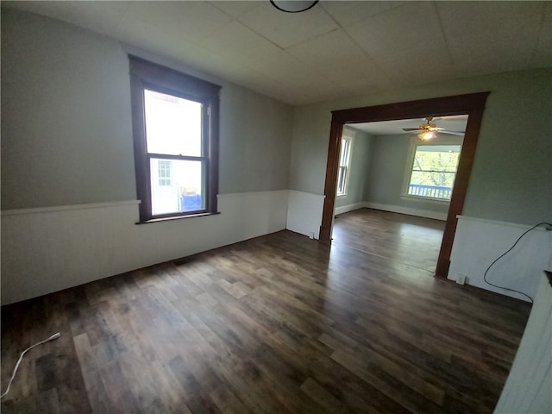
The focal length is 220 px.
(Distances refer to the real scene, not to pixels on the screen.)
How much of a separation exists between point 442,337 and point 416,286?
87cm

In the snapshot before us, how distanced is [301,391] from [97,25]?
340 centimetres

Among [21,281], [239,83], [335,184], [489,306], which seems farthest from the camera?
[335,184]

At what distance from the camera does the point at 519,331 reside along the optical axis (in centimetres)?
200

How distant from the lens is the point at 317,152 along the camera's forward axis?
4.09m

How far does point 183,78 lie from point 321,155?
2.49 m

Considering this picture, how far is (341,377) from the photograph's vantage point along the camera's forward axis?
148cm

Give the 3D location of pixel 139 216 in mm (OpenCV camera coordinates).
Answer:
(-1647, 109, 2621)

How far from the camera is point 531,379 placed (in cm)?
84

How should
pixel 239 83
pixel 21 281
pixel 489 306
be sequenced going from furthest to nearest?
pixel 239 83 > pixel 489 306 > pixel 21 281

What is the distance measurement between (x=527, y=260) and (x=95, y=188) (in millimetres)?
4805

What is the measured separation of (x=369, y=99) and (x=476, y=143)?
1.51m

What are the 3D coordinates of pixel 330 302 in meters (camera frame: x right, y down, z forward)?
(0.58, 1.00, 2.29)

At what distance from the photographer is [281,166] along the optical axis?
14.3 ft

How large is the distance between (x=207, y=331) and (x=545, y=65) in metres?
4.12

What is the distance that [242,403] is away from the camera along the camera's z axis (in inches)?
50.6

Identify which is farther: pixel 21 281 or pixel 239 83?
pixel 239 83

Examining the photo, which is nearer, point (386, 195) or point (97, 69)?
point (97, 69)

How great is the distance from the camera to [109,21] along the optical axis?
1.92 m

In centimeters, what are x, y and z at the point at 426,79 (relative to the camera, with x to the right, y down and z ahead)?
(190, -161, 275)

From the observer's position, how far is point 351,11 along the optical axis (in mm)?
1600

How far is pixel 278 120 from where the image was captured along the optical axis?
4.07 metres

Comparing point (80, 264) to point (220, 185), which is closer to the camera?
point (80, 264)
